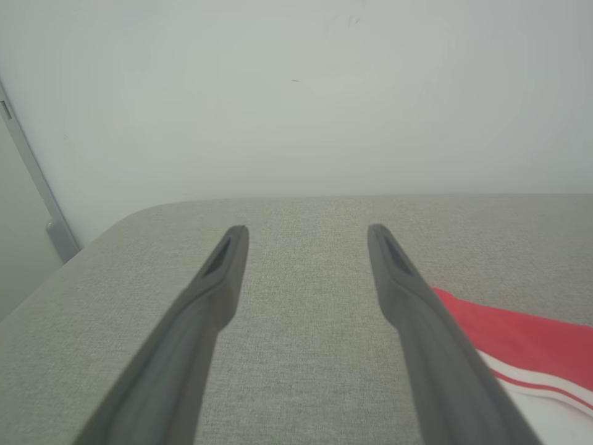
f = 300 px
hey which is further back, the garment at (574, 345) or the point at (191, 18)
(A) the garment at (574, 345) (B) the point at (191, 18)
B
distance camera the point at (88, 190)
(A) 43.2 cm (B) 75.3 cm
B
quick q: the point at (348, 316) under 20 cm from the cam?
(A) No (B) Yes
A
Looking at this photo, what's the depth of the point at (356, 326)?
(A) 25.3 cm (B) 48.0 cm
A
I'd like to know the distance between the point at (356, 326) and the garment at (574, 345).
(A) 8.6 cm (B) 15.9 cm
B
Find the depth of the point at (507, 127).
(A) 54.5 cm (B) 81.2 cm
A
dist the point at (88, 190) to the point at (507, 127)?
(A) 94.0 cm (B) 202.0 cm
A
